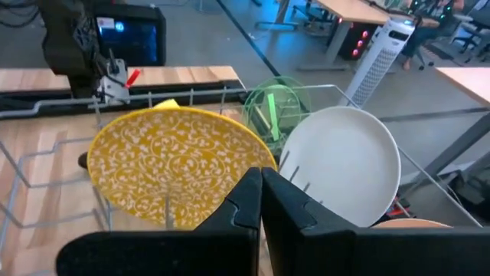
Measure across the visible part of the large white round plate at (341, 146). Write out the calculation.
Real span ≈ 18.2 cm
Opposite edges: (298, 126), (395, 192)
Span in the image = √((395 - 298)² + (192 - 126)²) = 117 px
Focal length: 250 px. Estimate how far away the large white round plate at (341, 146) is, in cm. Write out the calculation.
Depth = focal length · real span / span in the image = 250 · 18.2 / 117 = 38.9 cm
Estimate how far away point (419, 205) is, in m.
1.646
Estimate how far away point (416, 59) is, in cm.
388.3
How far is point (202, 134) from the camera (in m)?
0.257
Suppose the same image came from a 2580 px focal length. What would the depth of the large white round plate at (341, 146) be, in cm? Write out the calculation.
Depth = focal length · real span / span in the image = 2580 · 18.2 / 117 = 401.3 cm
